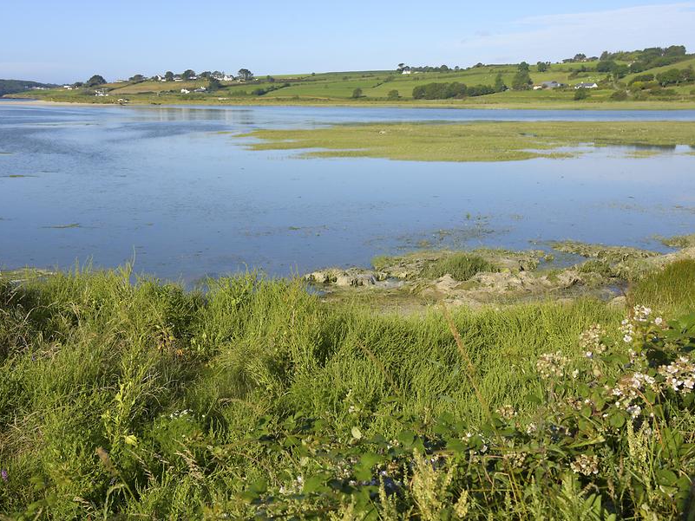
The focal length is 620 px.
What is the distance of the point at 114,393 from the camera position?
4.53 meters

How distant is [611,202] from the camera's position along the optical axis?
55.7ft

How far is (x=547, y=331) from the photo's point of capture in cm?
586

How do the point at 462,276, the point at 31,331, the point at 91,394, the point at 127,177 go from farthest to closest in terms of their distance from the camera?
the point at 127,177 > the point at 462,276 > the point at 31,331 > the point at 91,394

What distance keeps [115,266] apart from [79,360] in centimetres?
602

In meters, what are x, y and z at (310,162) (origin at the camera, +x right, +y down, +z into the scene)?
(-1.48, -3.90, 24.77)

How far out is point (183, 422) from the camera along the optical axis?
406 centimetres

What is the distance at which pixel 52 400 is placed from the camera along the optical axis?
4.27 metres

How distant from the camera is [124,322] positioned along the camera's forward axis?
5717mm

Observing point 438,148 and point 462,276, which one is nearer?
point 462,276

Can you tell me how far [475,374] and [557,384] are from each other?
4.58 feet

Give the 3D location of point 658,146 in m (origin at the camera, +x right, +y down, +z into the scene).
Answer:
(15.50, -5.70, 31.06)

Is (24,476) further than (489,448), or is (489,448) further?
(24,476)

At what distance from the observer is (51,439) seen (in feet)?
12.4

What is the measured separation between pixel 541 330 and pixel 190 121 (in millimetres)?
52554

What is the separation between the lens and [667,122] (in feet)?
157

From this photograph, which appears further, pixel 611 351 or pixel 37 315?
pixel 37 315

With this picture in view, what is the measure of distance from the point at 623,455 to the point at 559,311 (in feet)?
10.8

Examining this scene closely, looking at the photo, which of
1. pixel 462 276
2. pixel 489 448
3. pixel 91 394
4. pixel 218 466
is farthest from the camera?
pixel 462 276

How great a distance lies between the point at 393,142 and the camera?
32.3 meters

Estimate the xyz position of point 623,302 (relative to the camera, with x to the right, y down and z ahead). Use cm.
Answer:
(346, 52, 783)

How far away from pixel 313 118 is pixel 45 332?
5598cm

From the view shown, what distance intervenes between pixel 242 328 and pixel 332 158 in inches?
816
